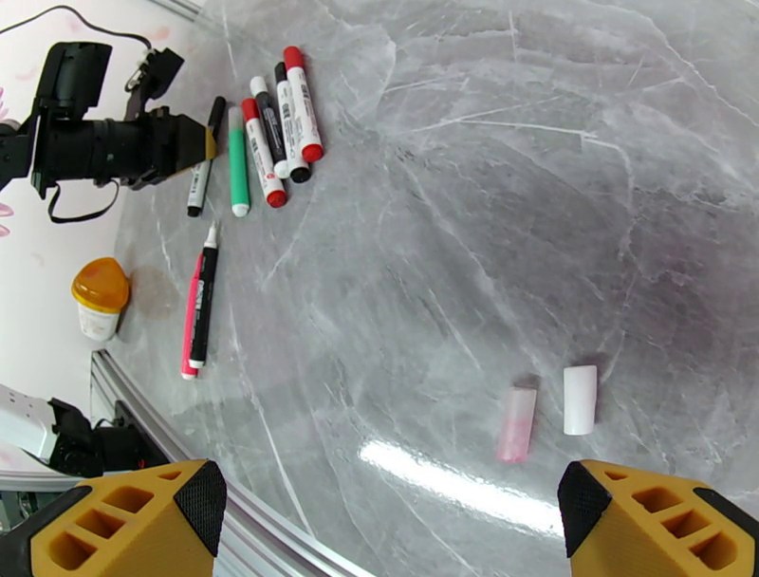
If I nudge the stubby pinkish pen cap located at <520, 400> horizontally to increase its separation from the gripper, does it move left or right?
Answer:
right
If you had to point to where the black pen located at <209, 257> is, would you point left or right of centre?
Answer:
left
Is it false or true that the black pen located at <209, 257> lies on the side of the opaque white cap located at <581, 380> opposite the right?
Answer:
true
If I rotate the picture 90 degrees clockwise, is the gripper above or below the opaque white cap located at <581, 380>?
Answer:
above
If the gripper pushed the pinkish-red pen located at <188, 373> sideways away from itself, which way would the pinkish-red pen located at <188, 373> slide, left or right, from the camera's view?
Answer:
left
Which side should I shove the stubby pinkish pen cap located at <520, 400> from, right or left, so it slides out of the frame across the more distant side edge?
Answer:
right
